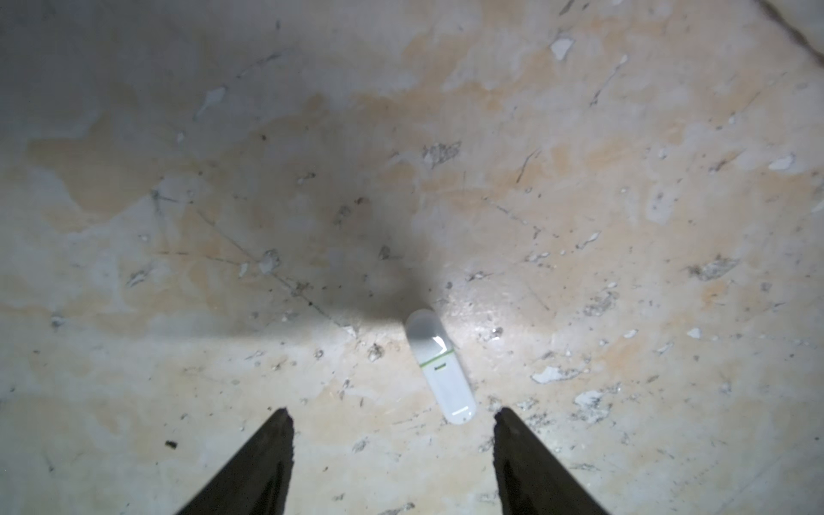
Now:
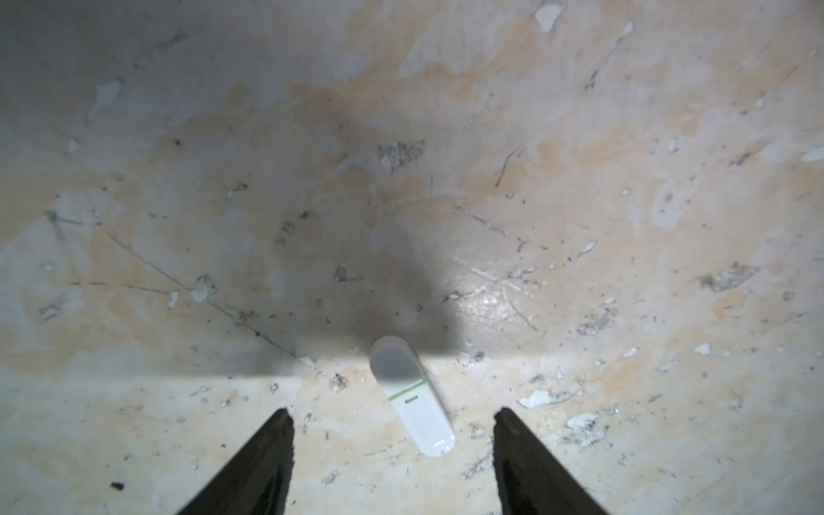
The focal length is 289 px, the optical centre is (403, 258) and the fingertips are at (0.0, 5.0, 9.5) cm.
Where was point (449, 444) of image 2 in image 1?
[471, 411]
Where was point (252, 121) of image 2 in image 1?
[324, 122]
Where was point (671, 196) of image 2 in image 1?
[662, 195]
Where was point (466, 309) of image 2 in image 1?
[489, 288]
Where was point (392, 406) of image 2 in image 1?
[422, 373]
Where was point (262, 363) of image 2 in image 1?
[311, 331]
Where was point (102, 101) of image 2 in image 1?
[209, 103]
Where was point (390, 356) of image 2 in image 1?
[421, 329]
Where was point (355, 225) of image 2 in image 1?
[400, 210]
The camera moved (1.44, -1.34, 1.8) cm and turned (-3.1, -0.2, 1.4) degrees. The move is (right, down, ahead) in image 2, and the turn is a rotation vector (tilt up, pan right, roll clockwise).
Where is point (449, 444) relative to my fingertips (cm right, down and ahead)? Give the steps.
In image 1: (471, 411)
Lens distortion: small
Without the rotation = (471, 411) rotated by (3.1, 0.2, -1.4) degrees = (474, 390)
Disparity in y = 390 - 444 = -54 px
Pixels from centre = 390 - 258 = 132 px
Depth = (focal length * move down - pixels from centre * move ahead) / disparity = (289 * (-1.34) - 132 * 1.8) / (-54) = (-387.26 - 237.6) / (-54) = -624.86 / (-54) = 11.6 cm
Right of the camera: about 1.9 cm
Down from the camera: about 7.0 cm
From the fingertips = (right, down, depth) - fingertips = (1.9, 7.0, 11.6) - (0.0, 5.0, 9.5) = (1.9, 2.0, 2.1) cm
Would closing now pinch that exact spot? no
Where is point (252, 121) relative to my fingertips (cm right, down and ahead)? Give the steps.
In image 1: (324, 122)
Lens distortion: small
Without the rotation = (324, 122) rotated by (3.1, 0.2, -1.4) degrees = (319, 105)
Disparity in x = 319 - 252 = 67 px
Pixels from centre = 319 - 403 = -84 px
Depth = (focal length * move right - pixels from centre * move ahead) / disparity = (289 * 1.44 - (-84) * 1.8) / 67 = (416.16 - (-151.2)) / 67 = 567.36 / 67 = 8.5 cm
Right of the camera: about -4.4 cm
Down from the camera: about -3.8 cm
From the fingertips = (right, down, depth) - fingertips = (-4.4, -3.8, 8.5) - (0.0, 5.0, 9.5) = (-4.4, -8.8, -1.0) cm
Would closing now pinch that exact spot? no
